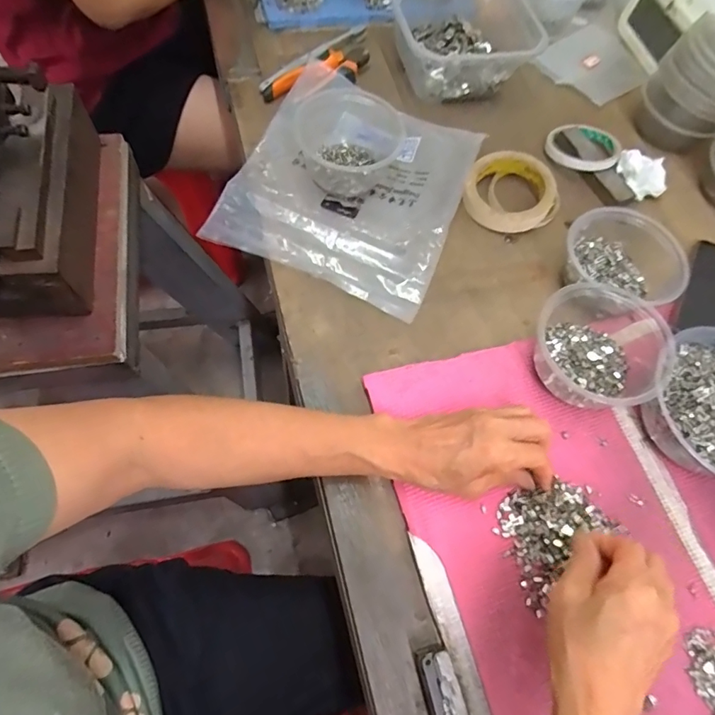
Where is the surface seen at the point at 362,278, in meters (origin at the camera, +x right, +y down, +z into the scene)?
(0.005, -0.082, 0.492)

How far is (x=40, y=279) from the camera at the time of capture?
41.5 centimetres

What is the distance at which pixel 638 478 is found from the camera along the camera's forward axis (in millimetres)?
418

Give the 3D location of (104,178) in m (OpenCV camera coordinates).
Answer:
(-0.286, -0.202, 0.537)

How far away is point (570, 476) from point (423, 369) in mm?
158

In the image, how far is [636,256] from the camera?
55.9cm

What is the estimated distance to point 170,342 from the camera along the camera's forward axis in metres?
1.17

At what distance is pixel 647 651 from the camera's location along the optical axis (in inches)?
10.69

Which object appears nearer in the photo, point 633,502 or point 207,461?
point 207,461

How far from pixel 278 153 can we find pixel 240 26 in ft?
0.67

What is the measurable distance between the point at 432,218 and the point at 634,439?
0.965 feet

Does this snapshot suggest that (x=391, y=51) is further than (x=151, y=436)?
Yes

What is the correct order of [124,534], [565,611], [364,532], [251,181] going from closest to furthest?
[565,611], [364,532], [251,181], [124,534]

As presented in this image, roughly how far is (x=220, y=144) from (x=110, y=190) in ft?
0.99

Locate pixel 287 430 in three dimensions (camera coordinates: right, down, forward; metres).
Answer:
(-0.055, 0.057, 0.372)

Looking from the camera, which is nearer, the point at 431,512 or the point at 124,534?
the point at 431,512

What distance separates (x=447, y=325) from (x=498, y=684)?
0.30 m

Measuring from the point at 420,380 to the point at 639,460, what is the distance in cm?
20.8

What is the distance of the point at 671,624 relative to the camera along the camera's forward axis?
28.1 cm

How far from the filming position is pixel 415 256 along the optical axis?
500 millimetres

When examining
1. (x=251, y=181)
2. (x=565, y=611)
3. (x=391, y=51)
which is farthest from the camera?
(x=391, y=51)

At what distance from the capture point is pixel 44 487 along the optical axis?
268mm

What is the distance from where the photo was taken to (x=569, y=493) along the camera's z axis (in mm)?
405
